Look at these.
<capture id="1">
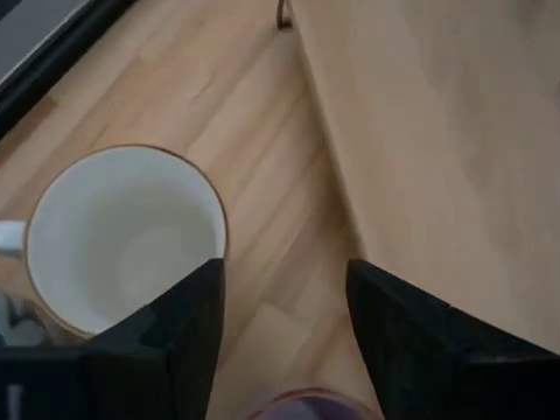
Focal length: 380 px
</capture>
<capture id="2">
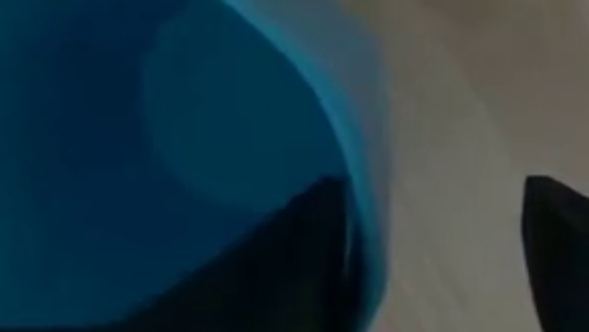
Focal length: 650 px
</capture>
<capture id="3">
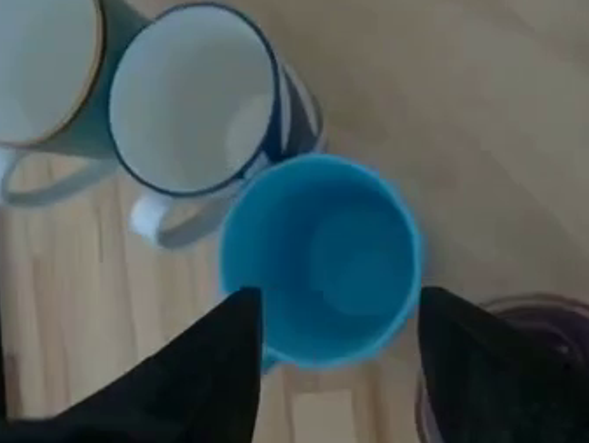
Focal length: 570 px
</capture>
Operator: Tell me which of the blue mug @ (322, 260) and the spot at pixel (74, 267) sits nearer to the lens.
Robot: the blue mug @ (322, 260)
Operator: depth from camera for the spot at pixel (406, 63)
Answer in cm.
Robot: 32.0 centimetres
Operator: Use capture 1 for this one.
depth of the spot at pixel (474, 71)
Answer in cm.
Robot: 31.1 centimetres
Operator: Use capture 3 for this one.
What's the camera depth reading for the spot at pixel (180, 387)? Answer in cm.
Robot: 6.7 centimetres
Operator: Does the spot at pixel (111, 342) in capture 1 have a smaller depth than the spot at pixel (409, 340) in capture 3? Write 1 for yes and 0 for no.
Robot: 1
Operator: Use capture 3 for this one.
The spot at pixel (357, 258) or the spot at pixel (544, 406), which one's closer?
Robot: the spot at pixel (544, 406)
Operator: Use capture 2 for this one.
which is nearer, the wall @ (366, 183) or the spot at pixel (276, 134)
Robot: the wall @ (366, 183)
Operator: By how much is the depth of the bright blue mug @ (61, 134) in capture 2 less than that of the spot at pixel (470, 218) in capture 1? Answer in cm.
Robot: 11.6 centimetres
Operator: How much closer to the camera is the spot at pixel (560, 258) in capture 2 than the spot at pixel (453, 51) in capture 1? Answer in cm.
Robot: 22.6 centimetres
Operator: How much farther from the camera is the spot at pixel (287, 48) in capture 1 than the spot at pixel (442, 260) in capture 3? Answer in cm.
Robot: 5.0 centimetres
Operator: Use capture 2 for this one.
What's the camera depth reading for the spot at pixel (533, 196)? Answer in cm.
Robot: 9.9 centimetres
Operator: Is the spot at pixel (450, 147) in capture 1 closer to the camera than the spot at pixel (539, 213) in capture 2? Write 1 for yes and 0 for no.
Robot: 0
